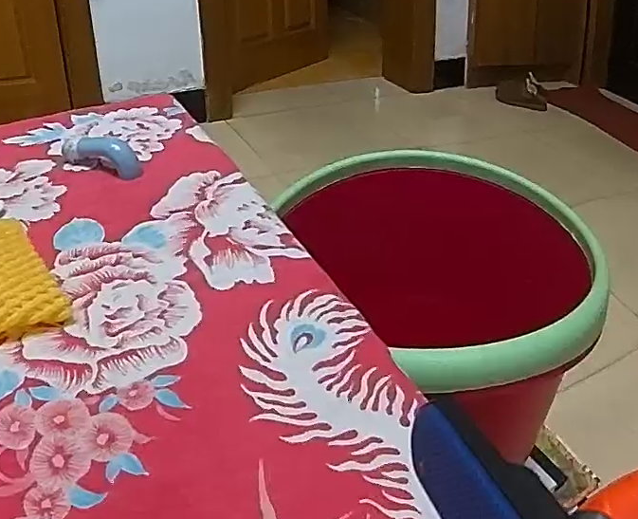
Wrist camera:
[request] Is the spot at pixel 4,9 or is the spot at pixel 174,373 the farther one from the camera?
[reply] the spot at pixel 4,9
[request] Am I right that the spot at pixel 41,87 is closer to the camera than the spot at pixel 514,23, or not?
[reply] yes
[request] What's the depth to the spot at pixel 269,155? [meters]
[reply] around 1.77m
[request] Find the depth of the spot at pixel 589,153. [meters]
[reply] around 1.90m
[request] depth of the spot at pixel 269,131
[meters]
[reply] around 1.94m
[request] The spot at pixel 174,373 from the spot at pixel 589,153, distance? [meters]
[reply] around 2.00m
